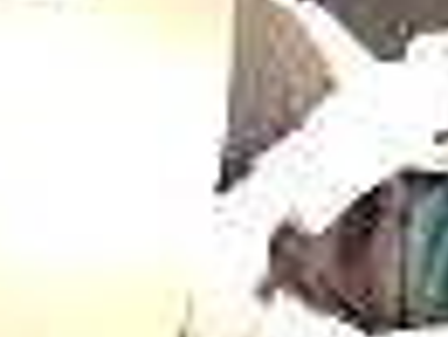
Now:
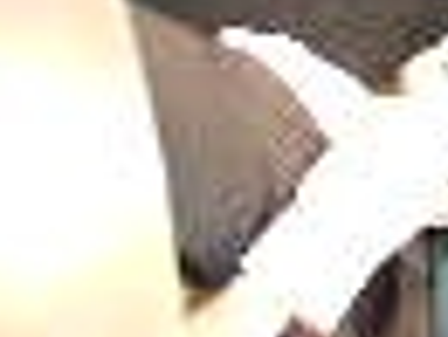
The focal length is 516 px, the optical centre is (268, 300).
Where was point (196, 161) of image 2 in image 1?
[243, 78]
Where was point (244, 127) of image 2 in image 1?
[276, 64]
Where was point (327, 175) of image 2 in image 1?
[332, 113]
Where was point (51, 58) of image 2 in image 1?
out of view
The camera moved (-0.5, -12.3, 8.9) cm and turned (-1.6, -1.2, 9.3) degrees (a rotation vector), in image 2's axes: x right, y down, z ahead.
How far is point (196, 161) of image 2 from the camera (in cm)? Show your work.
Match in image 1: (243, 78)
Lens distortion: too large to triangulate
Depth by eye ~ 37.0 cm
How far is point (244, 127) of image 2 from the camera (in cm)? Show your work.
Match in image 1: (276, 64)
Lens distortion: too large to triangulate
Depth by eye ~ 38.9 cm
